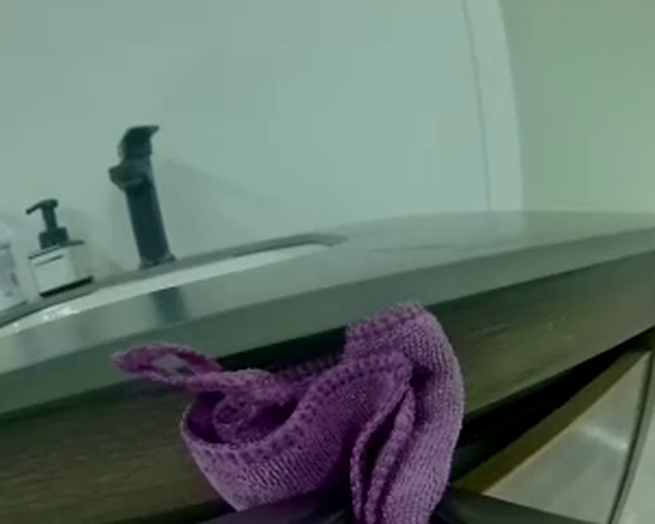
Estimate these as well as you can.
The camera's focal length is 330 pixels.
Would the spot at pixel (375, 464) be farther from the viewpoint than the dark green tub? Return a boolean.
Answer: I don't see a dark green tub.
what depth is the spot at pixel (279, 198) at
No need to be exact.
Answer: 0.56 m
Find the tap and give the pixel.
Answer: (138, 192)
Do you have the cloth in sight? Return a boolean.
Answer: True
